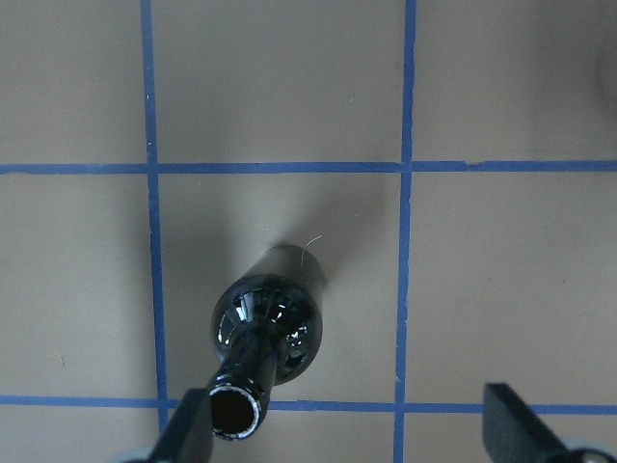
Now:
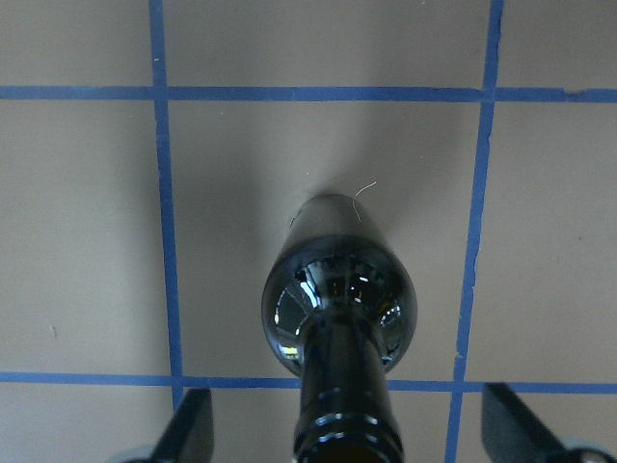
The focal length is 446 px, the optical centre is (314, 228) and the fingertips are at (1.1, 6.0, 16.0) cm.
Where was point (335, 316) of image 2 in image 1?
[254, 327]
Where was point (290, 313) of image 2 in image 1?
[228, 329]
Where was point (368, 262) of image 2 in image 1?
[288, 295]
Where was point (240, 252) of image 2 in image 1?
[214, 293]
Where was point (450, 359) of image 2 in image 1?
[391, 383]
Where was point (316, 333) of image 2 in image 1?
[238, 341]
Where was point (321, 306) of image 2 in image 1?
[246, 320]
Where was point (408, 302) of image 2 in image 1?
[314, 324]
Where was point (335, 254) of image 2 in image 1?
[264, 288]
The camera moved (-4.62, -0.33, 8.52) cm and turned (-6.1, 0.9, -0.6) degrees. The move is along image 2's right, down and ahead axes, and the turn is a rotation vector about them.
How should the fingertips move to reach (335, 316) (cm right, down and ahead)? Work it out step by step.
Same point in image 1: (254, 327)
Lens distortion: small
Corrected for the turn = (254, 327) rotated by (6.1, -0.9, 0.6) degrees = (247, 278)
Shift in x = 247 - 335 = -88 px
Pixels from centre = 247 - 314 = -67 px
Depth = (focal length * move right - pixels from centre * move ahead) / shift = (446 * (-4.62) - (-67) * 8.52) / (-88) = (-2060.52 - (-570.84)) / (-88) = -1489.68 / (-88) = 16.9 cm
Right of the camera = (x - centre x) * depth / focal length = (335 - 314) * 16.9 / 446 = 0.8 cm
Down from the camera = (y - centre y) * depth / focal length = (316 - 228) * 16.9 / 446 = 3.3 cm
Offset = (right, down, depth) - fingertips = (0.8, 3.3, 16.9) - (1.1, 6.0, 16.0) = (-0.3, -2.7, 0.9) cm
Would the fingertips close on that exact spot? no
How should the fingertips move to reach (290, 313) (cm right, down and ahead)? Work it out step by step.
Same point in image 1: (228, 329)
Lens distortion: small
Corrected for the turn = (228, 329) rotated by (6.1, -0.9, 0.6) degrees = (222, 279)
Shift in x = 222 - 290 = -68 px
Pixels from centre = 222 - 314 = -92 px
Depth = (focal length * move right - pixels from centre * move ahead) / shift = (446 * (-4.62) - (-92) * 8.52) / (-68) = (-2060.52 - (-783.84)) / (-68) = -1276.68 / (-68) = 18.8 cm
Right of the camera = (x - centre x) * depth / focal length = (290 - 314) * 18.8 / 446 = -1.0 cm
Down from the camera = (y - centre y) * depth / focal length = (313 - 228) * 18.8 / 446 = 3.6 cm
Offset = (right, down, depth) - fingertips = (-1.0, 3.6, 18.8) - (1.1, 6.0, 16.0) = (-2.1, -2.4, 2.8) cm
Would the fingertips close on that exact spot? no
